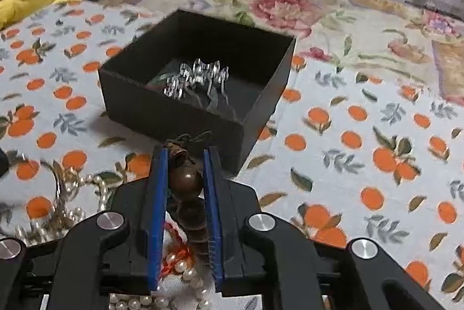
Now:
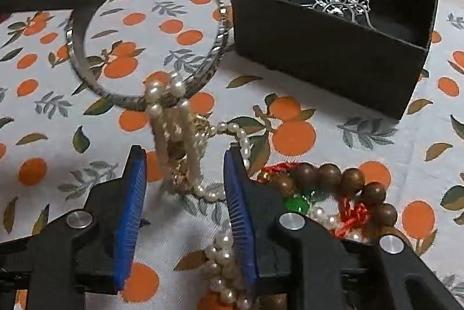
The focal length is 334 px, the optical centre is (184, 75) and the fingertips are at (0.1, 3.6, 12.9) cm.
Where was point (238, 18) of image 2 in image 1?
[106, 92]
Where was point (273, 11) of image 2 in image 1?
[128, 90]
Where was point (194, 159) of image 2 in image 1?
[63, 203]
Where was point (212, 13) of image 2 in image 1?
[97, 81]
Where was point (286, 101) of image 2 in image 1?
[142, 158]
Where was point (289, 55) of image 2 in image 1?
[145, 123]
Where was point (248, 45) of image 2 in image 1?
[115, 113]
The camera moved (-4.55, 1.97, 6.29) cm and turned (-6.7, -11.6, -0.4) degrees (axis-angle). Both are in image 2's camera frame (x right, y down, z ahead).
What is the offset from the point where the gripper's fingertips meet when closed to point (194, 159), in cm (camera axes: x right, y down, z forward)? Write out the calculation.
Same point in image 1: (63, 203)
Lens distortion: too large to triangulate
Estimated depth ≈ 13.7 cm
Right of the camera = (x − centre x) × depth / focal length = (194 − 184) × 13.7 / 334 = 0.4 cm
Down from the camera = (y − centre y) × depth / focal length = (159 − 75) × 13.7 / 334 = 3.4 cm
Offset = (right, down, depth) − fingertips = (0.4, 3.4, 13.7) − (0.1, 3.6, 12.9) = (0.3, -0.2, 0.8) cm
Between the fingers? maybe
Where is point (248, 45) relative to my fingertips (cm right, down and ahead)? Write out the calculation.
Same point in image 1: (115, 113)
Lens distortion: small
With the camera's turn undone = (115, 113) rotated by (6.7, 11.6, 0.4) degrees = (184, 73)
Shift in x = 184 − 248 = -64 px
Pixels from centre = 184 − 184 = 0 px
Depth = (focal length × move right − pixels from centre × move ahead) / shift = (334 × (-4.55) − 0 × 6.29) / (-64) = (-1519.7 − 0) / (-64) = -1519.7 / (-64) = 23.7 cm
Right of the camera = (x − centre x) × depth / focal length = (248 − 184) × 23.7 / 334 = 4.5 cm
Down from the camera = (y − centre y) × depth / focal length = (45 − 75) × 23.7 / 334 = -2.1 cm
Offset = (right, down, depth) − fingertips = (4.5, -2.1, 23.7) − (0.1, 3.6, 12.9) = (4.4, -5.7, 10.8) cm
Between the fingers? no
